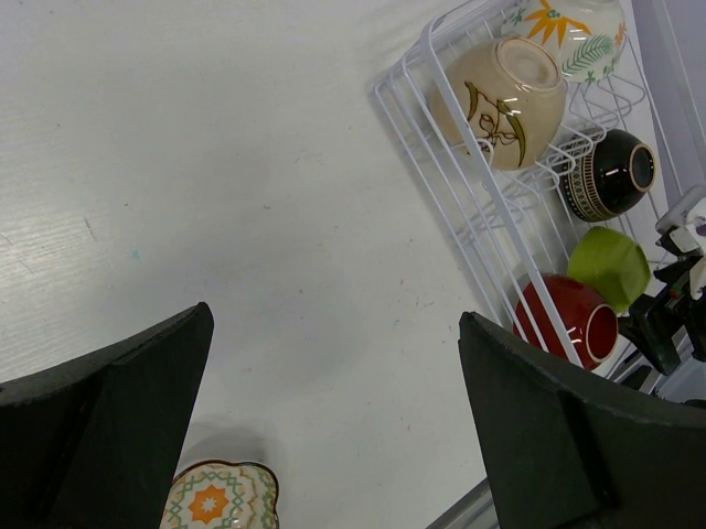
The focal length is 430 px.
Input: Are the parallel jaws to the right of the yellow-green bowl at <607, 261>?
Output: No.
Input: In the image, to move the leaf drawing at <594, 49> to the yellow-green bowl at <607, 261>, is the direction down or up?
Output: Down.
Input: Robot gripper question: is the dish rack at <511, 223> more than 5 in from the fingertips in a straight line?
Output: Yes.
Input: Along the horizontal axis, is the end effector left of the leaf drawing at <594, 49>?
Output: Yes.
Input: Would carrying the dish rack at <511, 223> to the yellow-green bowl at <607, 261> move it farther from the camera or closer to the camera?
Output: Farther.
